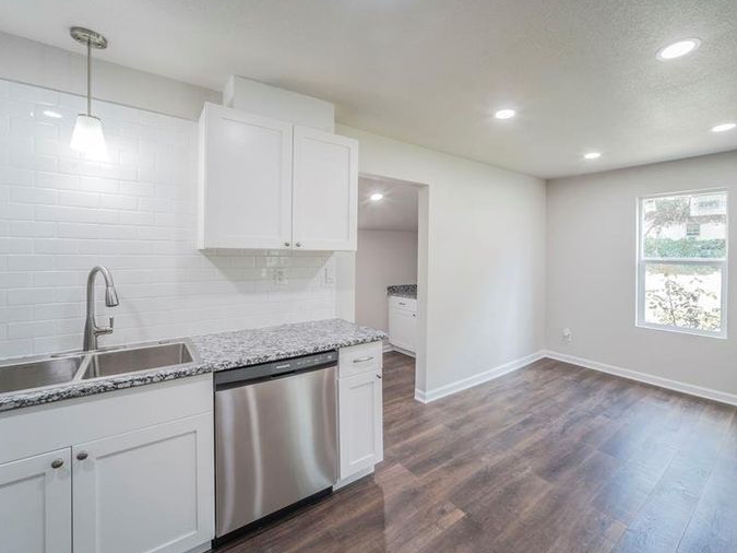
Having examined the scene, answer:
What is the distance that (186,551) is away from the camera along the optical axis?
1.77 m

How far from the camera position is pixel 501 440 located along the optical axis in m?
2.68

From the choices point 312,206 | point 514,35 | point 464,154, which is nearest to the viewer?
point 514,35

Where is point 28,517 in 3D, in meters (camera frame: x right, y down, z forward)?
(-1.21, 0.87, 1.47)

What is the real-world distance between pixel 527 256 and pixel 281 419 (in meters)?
3.61

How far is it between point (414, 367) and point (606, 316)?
2.41 metres

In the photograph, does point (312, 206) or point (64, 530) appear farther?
point (312, 206)

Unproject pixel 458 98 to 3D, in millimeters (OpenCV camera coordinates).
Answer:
(605, -1164, 2200)

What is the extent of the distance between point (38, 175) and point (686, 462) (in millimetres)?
4250

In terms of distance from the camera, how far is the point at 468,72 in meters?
1.87

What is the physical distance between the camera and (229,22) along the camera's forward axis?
161cm

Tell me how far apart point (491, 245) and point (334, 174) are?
2269 millimetres

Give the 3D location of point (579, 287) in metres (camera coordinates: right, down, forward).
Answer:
(2.71, 0.14, 4.21)

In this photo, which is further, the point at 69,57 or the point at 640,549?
the point at 69,57

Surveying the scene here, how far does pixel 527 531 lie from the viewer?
5.98ft

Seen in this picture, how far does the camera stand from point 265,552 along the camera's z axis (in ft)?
5.92

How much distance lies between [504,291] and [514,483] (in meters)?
2.29

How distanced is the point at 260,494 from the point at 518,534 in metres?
1.34

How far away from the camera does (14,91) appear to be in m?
1.87

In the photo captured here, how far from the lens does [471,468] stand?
237 centimetres

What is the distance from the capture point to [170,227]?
2.22 meters

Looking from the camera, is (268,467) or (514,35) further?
(268,467)

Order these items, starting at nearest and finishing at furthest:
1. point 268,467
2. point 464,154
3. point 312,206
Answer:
point 268,467
point 312,206
point 464,154
